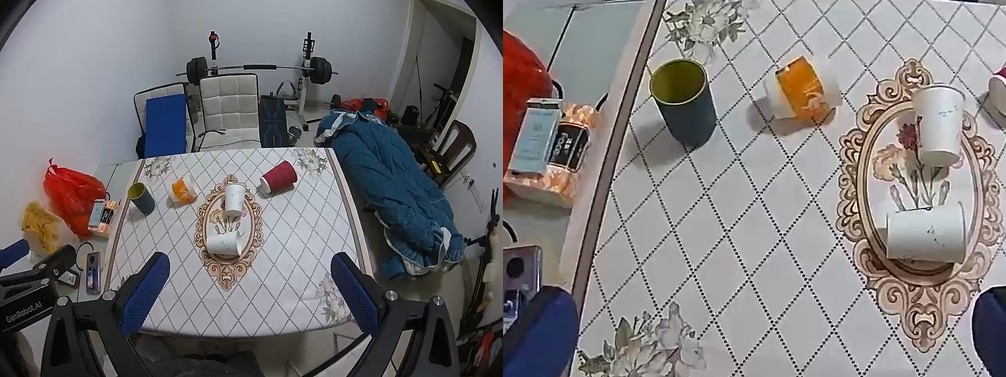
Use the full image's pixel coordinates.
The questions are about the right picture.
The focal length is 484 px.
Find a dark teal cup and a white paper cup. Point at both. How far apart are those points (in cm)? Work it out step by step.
Dark teal cup: at (683, 98), depth: about 60.6 cm
White paper cup: at (925, 233), depth: about 50.1 cm
Offset in the image plane: about 31.9 cm
Depth offset = 60.6 - 50.1 = 10.5 cm
Straight-line distance = sqrt(offset in the image plane^2 + depth offset^2) = sqrt(31.9^2 + 10.5^2) = 33.6 cm
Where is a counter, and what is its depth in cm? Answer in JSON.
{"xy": [782, 349], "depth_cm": 50.4}
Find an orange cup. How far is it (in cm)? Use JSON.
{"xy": [805, 87], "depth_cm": 60.2}
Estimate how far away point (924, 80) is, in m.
0.678
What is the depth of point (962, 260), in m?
0.498
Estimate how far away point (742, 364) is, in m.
0.497
